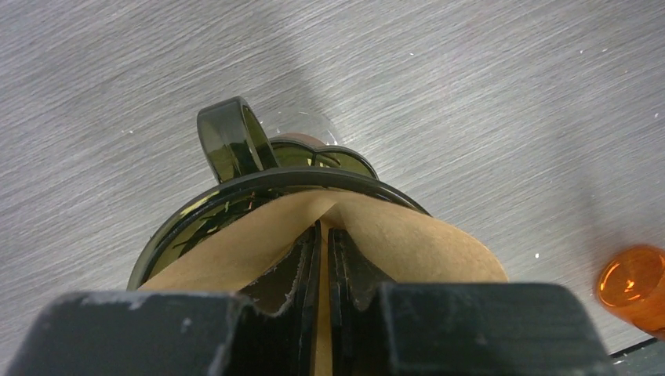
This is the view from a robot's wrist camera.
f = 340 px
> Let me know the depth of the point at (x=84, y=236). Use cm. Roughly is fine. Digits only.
30
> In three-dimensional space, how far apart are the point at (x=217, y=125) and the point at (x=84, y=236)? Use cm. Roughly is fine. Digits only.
29
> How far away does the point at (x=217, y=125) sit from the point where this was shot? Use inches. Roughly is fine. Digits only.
4
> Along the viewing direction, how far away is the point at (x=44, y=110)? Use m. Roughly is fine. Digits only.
0.27
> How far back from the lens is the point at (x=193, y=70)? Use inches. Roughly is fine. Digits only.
11
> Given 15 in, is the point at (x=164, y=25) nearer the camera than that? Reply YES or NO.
YES
